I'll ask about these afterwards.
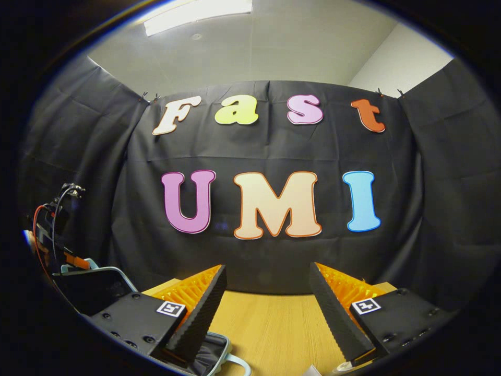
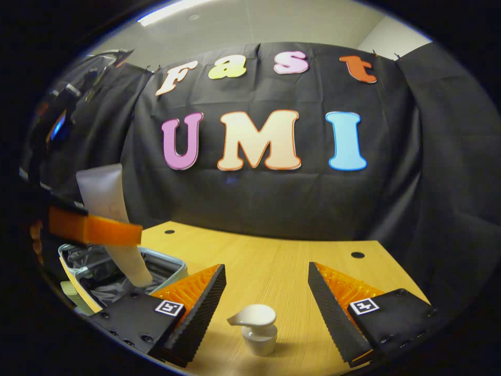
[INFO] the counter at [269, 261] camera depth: 52.5 cm
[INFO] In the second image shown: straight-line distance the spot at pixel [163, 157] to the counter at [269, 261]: 80.6 cm
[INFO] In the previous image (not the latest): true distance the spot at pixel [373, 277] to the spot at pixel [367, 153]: 73.5 cm
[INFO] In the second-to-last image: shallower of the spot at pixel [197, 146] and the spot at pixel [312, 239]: the spot at pixel [312, 239]
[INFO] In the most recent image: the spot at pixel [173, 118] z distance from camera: 82.4 cm
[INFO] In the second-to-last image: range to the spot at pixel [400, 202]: 58.9 cm
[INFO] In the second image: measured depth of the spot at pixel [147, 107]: 87.5 cm
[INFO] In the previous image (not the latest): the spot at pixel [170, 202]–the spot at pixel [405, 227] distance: 122.1 cm
